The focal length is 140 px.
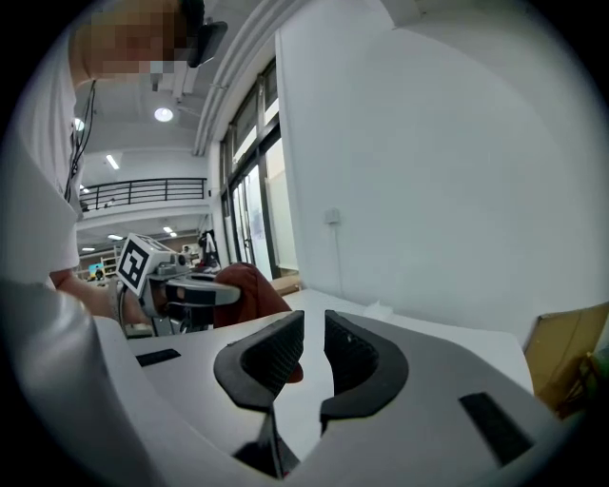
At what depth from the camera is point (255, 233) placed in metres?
2.371

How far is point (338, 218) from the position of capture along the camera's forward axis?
32.17 inches

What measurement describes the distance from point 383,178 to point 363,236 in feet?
0.991

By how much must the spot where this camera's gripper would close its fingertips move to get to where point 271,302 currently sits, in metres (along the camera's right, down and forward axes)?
(-0.052, 0.040, 0.094)

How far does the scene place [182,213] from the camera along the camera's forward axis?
3623 millimetres

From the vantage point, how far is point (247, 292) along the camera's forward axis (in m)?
0.188

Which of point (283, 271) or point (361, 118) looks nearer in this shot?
point (361, 118)

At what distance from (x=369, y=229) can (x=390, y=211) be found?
5.36 inches

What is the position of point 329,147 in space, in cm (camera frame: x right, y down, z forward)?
(11.2, -56.7, 78.3)

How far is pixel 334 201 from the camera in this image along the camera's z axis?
0.819 metres

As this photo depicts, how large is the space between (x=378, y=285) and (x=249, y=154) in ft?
8.468

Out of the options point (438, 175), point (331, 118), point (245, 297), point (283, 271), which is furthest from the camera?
point (283, 271)

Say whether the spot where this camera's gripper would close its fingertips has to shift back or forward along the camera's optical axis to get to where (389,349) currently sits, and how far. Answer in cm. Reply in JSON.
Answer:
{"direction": "back", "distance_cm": 5.1}

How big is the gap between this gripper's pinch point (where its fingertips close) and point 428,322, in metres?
0.628

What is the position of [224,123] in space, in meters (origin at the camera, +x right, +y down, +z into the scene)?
(-2.458, -3.327, 3.005)

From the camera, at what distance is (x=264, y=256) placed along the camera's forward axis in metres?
2.229

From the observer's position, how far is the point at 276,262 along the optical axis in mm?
2005

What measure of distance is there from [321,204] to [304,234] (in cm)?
26.0

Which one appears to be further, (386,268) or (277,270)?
(277,270)

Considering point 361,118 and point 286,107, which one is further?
point 286,107

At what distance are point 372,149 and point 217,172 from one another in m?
4.676

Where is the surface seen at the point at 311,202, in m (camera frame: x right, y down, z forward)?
(0.003, -0.261, 0.945)

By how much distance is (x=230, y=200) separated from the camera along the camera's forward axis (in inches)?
123.58

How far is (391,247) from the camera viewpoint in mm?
625

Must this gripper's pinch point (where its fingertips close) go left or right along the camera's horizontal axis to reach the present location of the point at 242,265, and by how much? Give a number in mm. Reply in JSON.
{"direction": "left", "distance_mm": 101}

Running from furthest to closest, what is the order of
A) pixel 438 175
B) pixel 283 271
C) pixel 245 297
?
pixel 283 271 > pixel 438 175 > pixel 245 297

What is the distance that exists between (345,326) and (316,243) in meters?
0.880
